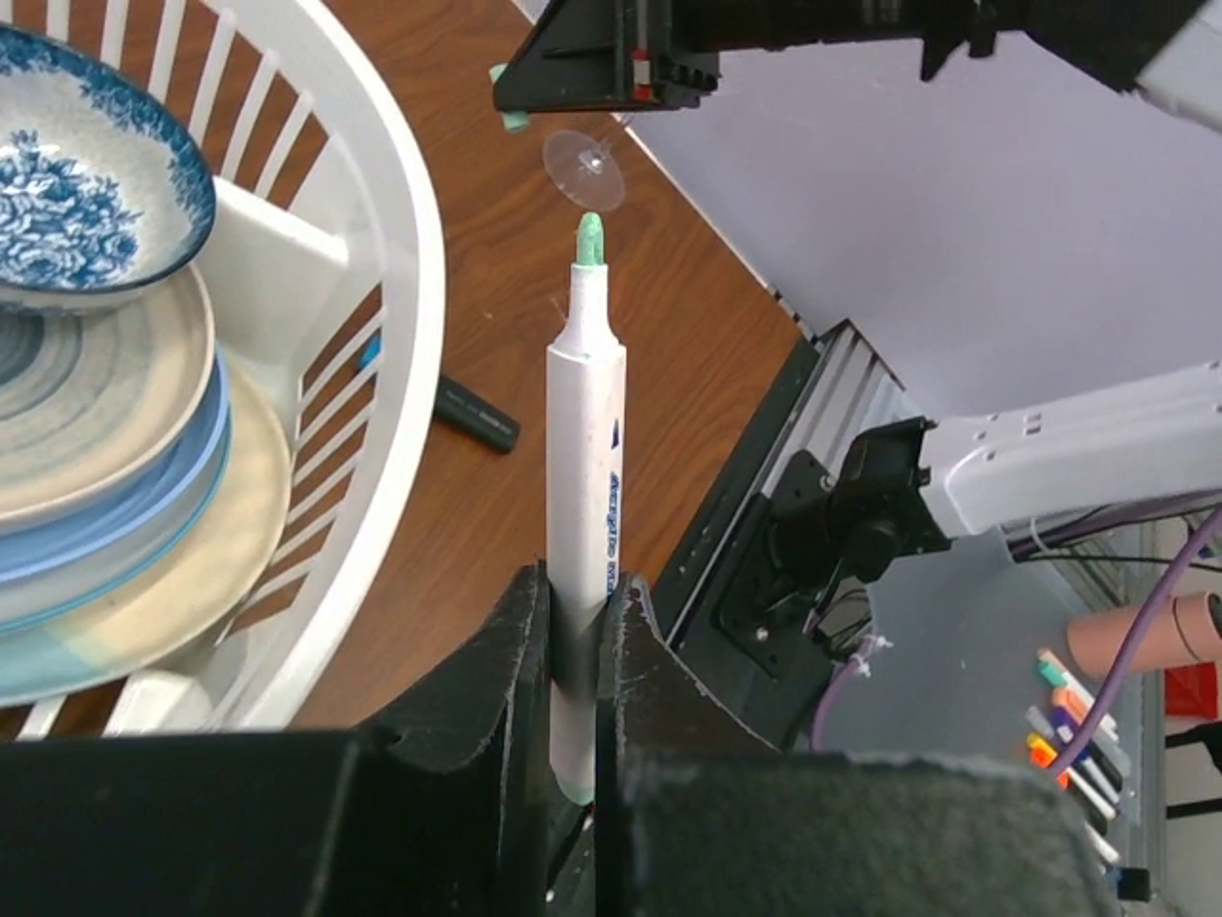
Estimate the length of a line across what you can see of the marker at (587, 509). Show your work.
Real span ≈ 1.2 cm
Edges: (547, 509), (621, 509)
Span in pixels = 621 − 547 = 74 px
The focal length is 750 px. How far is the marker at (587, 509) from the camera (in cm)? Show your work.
Depth = focal length × real span ÷ span in pixels = 750 × 1.2 ÷ 74 = 12.2 cm
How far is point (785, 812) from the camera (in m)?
0.03
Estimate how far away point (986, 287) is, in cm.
68.3
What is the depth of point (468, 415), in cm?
45.5
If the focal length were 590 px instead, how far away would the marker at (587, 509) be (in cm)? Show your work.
Depth = focal length × real span ÷ span in pixels = 590 × 1.2 ÷ 74 = 9.6 cm
